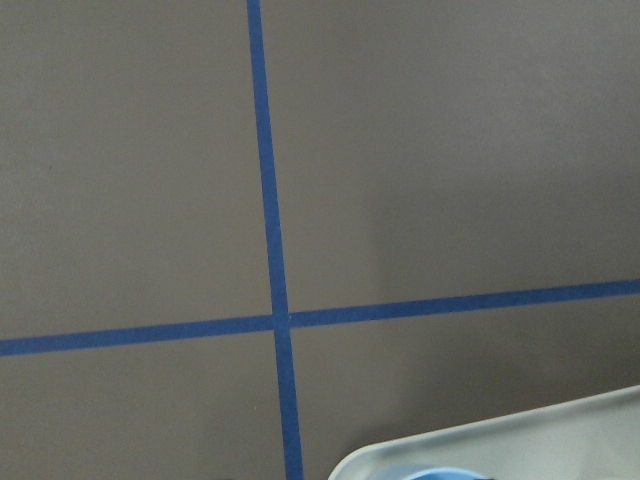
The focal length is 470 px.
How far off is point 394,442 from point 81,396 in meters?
0.182

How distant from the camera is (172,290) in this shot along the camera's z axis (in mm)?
290

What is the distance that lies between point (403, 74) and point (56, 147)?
0.251m

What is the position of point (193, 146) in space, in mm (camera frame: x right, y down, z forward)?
(-87, -66, 320)

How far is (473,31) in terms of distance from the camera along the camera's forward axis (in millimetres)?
364

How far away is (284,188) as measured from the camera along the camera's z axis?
31.5cm

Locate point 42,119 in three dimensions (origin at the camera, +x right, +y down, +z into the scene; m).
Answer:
(-0.192, -0.085, 0.320)

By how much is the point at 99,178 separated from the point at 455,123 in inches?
9.87

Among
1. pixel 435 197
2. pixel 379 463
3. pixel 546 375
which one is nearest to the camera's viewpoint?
pixel 379 463

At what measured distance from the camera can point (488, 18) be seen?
369 millimetres

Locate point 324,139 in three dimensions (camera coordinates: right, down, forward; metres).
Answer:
(0.003, -0.073, 0.328)

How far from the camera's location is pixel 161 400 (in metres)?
0.271

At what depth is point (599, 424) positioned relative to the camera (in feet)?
0.899

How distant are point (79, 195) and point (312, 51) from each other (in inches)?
7.66

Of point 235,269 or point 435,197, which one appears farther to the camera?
point 435,197

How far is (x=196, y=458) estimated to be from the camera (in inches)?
10.33

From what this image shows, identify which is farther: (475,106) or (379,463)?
(475,106)

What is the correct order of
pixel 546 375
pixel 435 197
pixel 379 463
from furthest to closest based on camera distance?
pixel 435 197
pixel 546 375
pixel 379 463

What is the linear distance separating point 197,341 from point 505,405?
0.190m

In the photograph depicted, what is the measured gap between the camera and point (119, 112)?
1.065 feet

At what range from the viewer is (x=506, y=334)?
294 mm

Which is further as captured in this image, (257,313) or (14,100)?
(14,100)

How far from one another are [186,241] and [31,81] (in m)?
0.167
